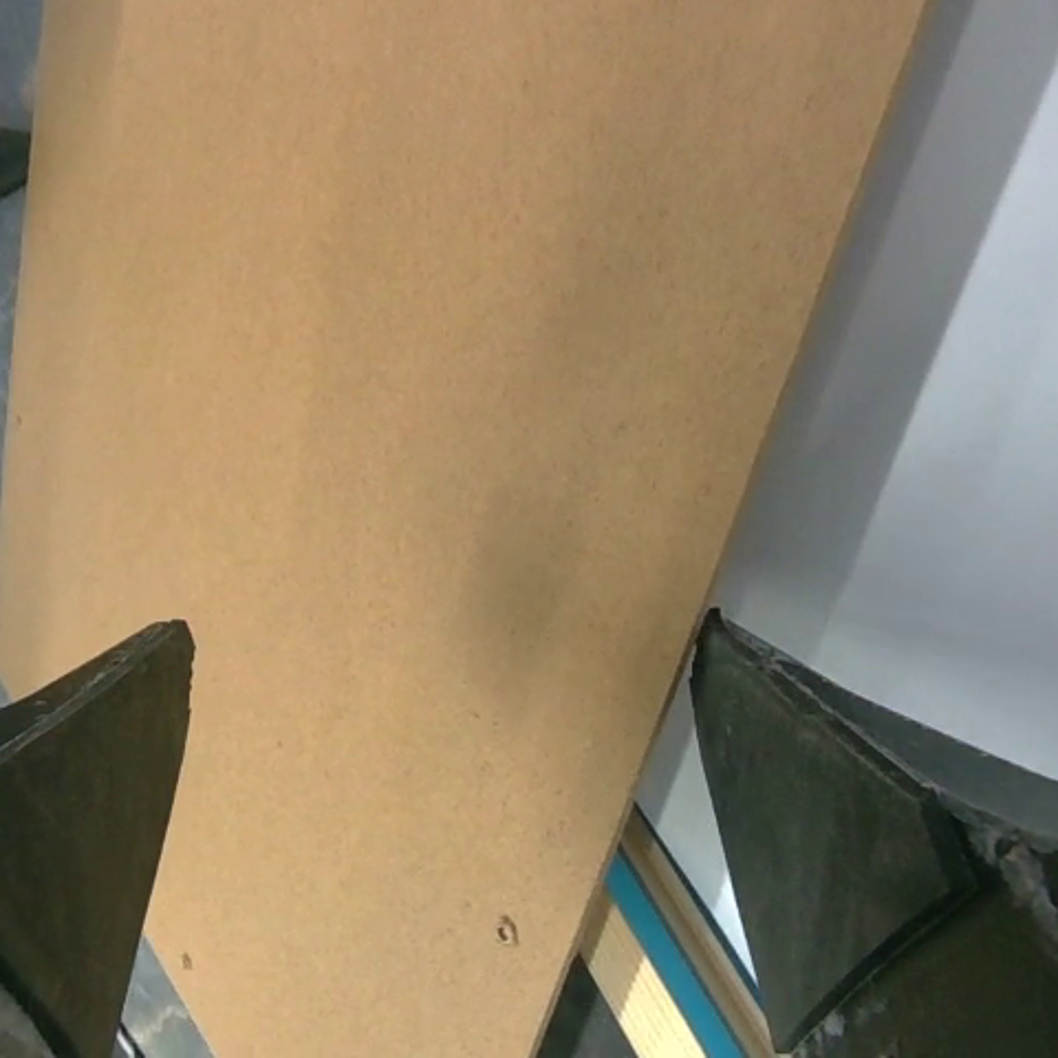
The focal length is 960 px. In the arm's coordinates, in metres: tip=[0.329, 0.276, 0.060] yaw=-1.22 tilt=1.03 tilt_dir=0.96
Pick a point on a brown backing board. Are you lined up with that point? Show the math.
Brown backing board: pixel (430, 232)
Spot straight below the gripper: (572, 608)
Error right in the image ≈ -0.037 m
Error up in the image ≈ 0.072 m
Image right, in the arm's axes = (cos(yaw), sin(yaw)) = (cos(-1.22), sin(-1.22)) = (0.344, -0.939)
Image up, in the arm's axes = (-sin(yaw), cos(yaw)) = (0.939, 0.344)
Move = error right × image right + error up × image up = -0.037 × (0.344, -0.939) + 0.072 × (0.939, 0.344) = (0.055, 0.060) m
Goal = tip + move = (0.329, 0.276) + (0.055, 0.060) = (0.384, 0.336) m
Distance to move = √(0.055² + 0.060²) = 0.081 m
Lined up (within 0.02 m)? 0.081 ≥ 0.02, so no
